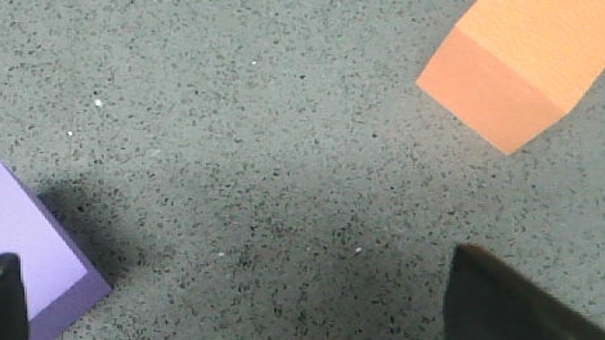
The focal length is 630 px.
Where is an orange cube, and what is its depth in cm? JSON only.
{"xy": [516, 62], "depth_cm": 27.6}
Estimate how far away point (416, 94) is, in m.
0.335
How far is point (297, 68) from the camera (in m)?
0.337
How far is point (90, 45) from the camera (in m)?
0.337
